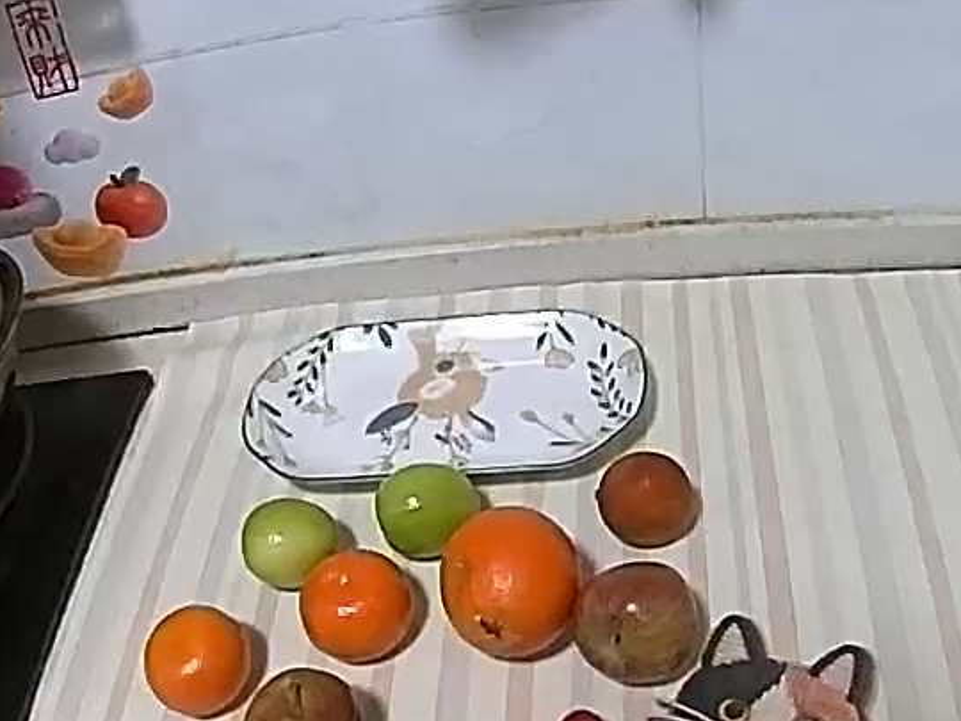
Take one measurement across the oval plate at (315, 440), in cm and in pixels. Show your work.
Real size ≈ 28.4 cm
Opposite edges: (245, 416), (651, 384)
Apparent size = √((651 - 245)² + (416 - 384)²) = 407 px
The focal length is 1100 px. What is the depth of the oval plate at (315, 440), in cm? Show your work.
Depth = focal length · real size / apparent size = 1100 · 28.4 / 407 = 76.8 cm
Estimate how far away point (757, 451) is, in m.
0.711
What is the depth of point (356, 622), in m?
0.591
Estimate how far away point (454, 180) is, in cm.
78.5
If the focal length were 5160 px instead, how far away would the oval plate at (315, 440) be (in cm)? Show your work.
Depth = focal length · real size / apparent size = 5160 · 28.4 / 407 = 360.1 cm
